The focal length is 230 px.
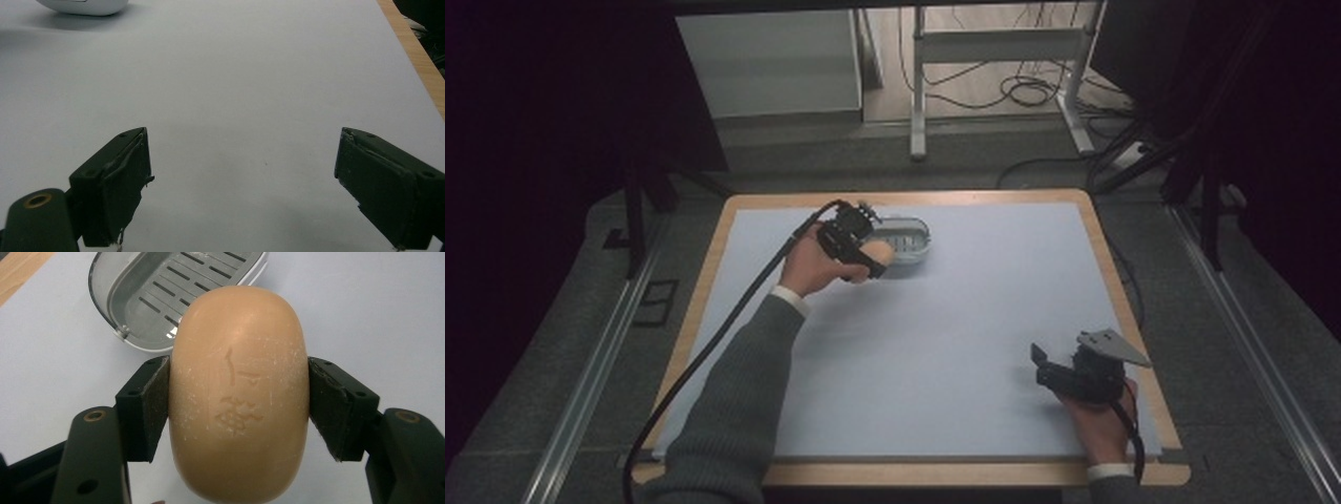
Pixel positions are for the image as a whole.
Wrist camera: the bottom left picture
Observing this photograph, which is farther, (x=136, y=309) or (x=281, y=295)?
(x=281, y=295)

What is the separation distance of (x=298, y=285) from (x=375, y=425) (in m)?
0.16

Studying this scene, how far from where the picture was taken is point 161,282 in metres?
0.18

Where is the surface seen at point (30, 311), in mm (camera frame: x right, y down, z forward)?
(-178, -62, 209)

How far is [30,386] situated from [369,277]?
312mm

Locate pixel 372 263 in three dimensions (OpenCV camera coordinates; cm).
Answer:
(13.5, -10.2, 20.3)

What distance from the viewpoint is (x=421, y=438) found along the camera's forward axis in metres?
0.06

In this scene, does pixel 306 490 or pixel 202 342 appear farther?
pixel 306 490

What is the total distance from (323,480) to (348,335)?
0.393 feet

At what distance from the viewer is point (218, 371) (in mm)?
78

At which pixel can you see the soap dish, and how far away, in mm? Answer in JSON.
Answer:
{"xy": [141, 295], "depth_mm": 174}

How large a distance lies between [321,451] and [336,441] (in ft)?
0.37

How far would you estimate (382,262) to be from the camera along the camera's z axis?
0.20m

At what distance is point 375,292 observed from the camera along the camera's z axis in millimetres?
198

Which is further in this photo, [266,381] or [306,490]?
[306,490]

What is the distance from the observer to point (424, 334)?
190 millimetres

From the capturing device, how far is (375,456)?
70mm

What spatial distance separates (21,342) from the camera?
0.20 m
